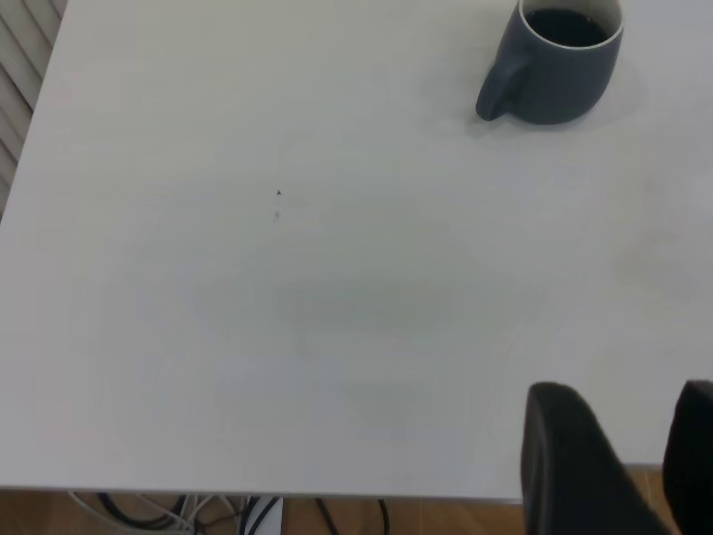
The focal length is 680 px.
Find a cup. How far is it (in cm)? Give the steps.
Pixel: (557, 61)
Edges: (494, 62), (615, 62)
Size in the image = 615 − 494 = 121 px
True size ≈ 9.5 cm
Distance = focal length × true size / size in the image = 680 × 9.5 / 121 = 53.4 cm
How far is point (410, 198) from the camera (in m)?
0.55
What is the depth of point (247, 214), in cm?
54.7
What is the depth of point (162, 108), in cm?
59.6
